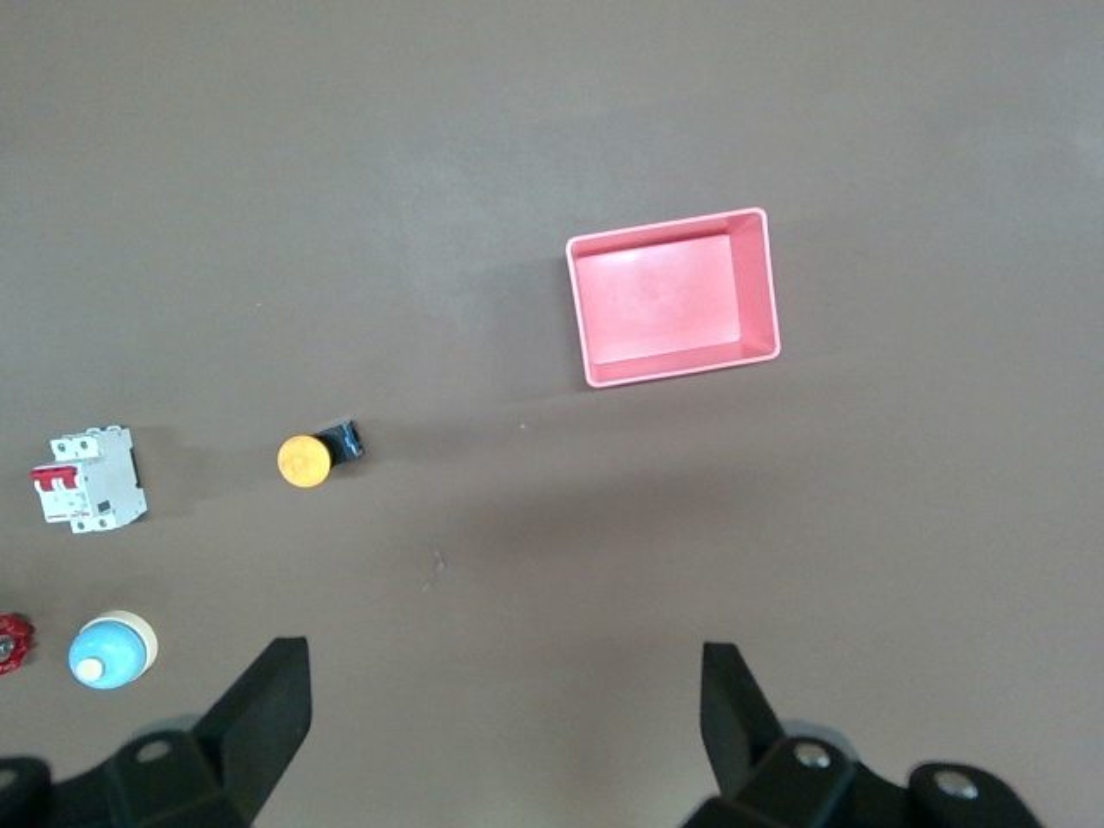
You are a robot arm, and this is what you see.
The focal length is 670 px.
To bring the pink box @ (673,294) over to the yellow button, does the robot need to move it down or up in the image?

down

The yellow button narrower than 54 mm? Return a boolean.

true

The yellow button is fixed in place; which horizontal direction should the pink box @ (673,294) be shifted to reach it?

left

